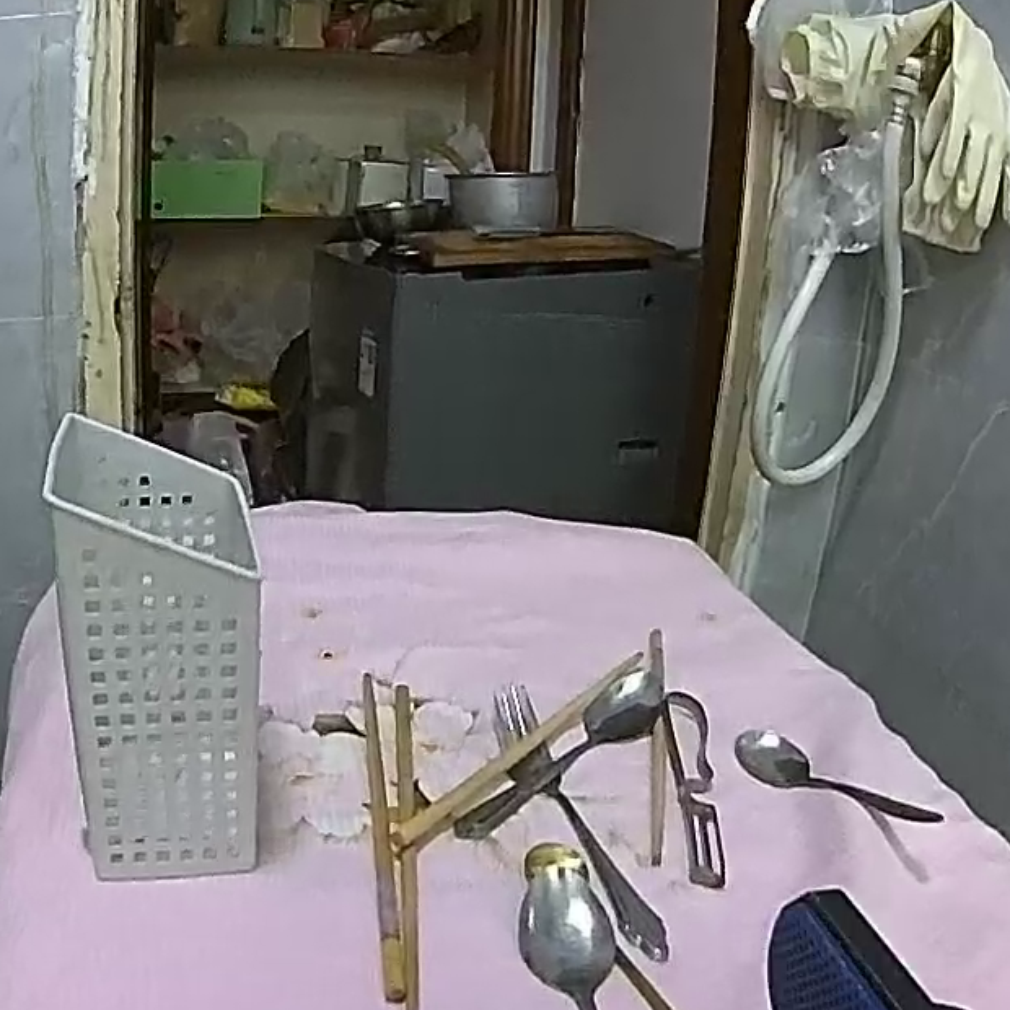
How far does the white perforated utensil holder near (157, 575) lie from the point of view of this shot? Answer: 0.344 m
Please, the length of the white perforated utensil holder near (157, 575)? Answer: 0.192 m
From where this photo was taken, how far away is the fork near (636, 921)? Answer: 0.391 m
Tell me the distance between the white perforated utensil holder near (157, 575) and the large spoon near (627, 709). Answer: 0.286 m
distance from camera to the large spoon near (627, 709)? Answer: 0.522 m
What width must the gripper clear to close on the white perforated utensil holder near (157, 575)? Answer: 0.071 m
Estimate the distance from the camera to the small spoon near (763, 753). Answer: 0.494 m
